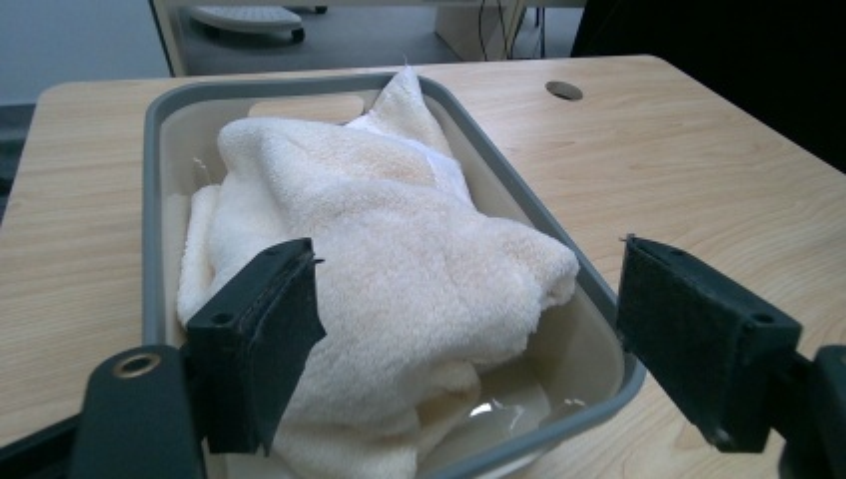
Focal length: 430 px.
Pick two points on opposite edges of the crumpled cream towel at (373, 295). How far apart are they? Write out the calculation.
Physical span: about 21.2 cm
Endpoints: (224, 126), (471, 406)
Apparent span = sqrt((471 - 224)^2 + (406 - 126)^2) = 373 px
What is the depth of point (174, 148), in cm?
26.8
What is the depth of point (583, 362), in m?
0.214
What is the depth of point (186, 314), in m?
0.183
